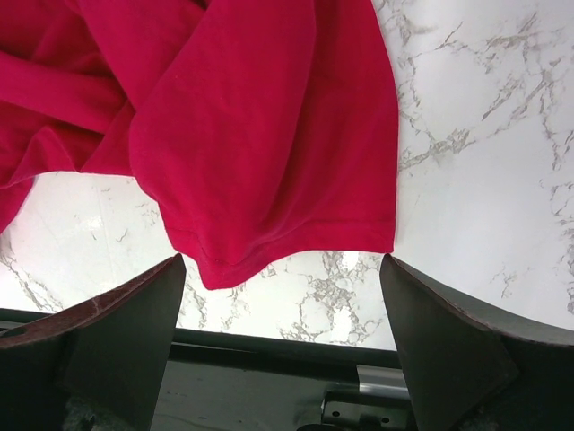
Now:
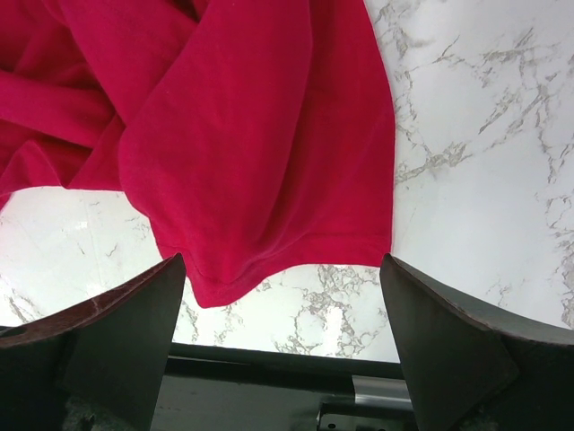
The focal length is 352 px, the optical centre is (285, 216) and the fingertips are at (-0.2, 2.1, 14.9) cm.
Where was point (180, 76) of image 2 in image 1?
[188, 61]
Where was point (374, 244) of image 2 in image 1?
[378, 230]
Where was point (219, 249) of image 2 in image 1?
[224, 230]
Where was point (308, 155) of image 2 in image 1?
[312, 140]
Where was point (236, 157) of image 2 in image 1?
[241, 140]
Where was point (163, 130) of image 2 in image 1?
[171, 114]
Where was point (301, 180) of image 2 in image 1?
[305, 165]
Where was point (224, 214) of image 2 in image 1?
[230, 196]
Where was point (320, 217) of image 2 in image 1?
[324, 202]
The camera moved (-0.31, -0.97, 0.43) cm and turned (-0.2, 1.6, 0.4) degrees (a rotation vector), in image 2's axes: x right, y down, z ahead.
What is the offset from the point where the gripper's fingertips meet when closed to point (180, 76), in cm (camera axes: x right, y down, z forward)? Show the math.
In image 1: (188, 61)
Lens distortion: small
Corrected for the turn = (188, 61) rotated by (0.2, -1.6, -0.4) degrees = (176, 59)
Disparity in y = 59 - 76 = -17 px
Pixels from centre = 59 - 216 = -157 px
Depth = (focal length * move down - pixels from centre * move ahead) / disparity = (352 * (-0.97) - (-157) * 0.43) / (-17) = (-341.44 - (-67.51)) / (-17) = -273.93 / (-17) = 16.1 cm
Right of the camera = (x - centre x) * depth / focal length = (180 - 285) * 16.1 / 352 = -4.8 cm
Down from the camera = (y - centre y) * depth / focal length = (76 - 216) * 16.1 / 352 = -6.4 cm
Offset = (right, down, depth) - fingertips = (-4.8, -6.4, 16.1) - (-0.2, 2.1, 14.9) = (-4.6, -8.5, 1.2) cm
Would the fingertips close on that exact spot? no
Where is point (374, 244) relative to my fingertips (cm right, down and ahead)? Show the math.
In image 1: (378, 230)
Lens distortion: small
Corrected for the turn = (378, 230) rotated by (0.2, -1.6, -0.4) degrees = (368, 228)
Disparity in y = 228 - 244 = -16 px
Pixels from centre = 228 - 216 = 12 px
Depth = (focal length * move down - pixels from centre * move ahead) / disparity = (352 * (-0.97) - 12 * 0.43) / (-16) = (-341.44 - 5.16) / (-16) = -346.6 / (-16) = 21.7 cm
Right of the camera = (x - centre x) * depth / focal length = (374 - 285) * 21.7 / 352 = 5.5 cm
Down from the camera = (y - centre y) * depth / focal length = (244 - 216) * 21.7 / 352 = 1.7 cm
Offset = (right, down, depth) - fingertips = (5.5, 1.7, 21.7) - (-0.2, 2.1, 14.9) = (5.7, -0.4, 6.8) cm
Would the fingertips close on that exact spot? no
